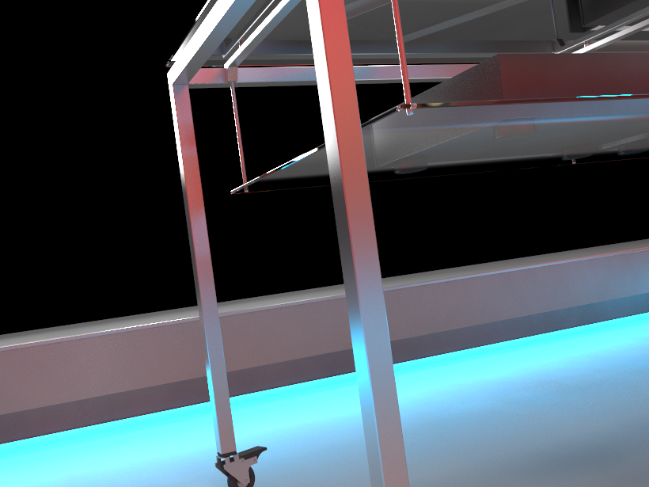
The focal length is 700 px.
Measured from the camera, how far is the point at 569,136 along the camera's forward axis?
994 mm

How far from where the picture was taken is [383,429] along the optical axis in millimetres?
595

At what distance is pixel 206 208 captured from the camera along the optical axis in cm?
263

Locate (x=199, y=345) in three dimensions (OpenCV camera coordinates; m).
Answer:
(-0.32, 0.26, 1.77)

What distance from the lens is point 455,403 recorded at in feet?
5.11

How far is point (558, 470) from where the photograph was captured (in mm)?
1035

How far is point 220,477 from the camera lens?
3.95 ft

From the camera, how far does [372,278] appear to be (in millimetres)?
603

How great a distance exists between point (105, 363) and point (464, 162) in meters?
1.01

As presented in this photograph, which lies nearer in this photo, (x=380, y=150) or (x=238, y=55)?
(x=380, y=150)

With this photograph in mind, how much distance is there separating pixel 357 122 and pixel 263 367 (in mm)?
1526

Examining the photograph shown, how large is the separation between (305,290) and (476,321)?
806 millimetres

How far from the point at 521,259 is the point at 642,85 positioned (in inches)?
82.0

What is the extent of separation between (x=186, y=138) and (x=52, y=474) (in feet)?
2.48

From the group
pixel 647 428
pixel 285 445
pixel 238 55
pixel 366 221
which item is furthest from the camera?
pixel 285 445

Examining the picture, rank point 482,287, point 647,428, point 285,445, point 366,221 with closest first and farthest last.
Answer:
point 366,221 < point 647,428 < point 285,445 < point 482,287

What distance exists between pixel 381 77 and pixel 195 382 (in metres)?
1.09

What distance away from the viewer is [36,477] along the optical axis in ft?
4.46

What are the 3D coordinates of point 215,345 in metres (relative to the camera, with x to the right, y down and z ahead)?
(-0.17, 0.16, 1.08)

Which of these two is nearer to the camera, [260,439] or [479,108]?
[479,108]

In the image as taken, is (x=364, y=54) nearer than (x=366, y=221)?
No

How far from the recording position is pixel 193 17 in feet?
8.76

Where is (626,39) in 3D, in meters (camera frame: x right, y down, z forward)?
(0.56, -0.38, 1.34)
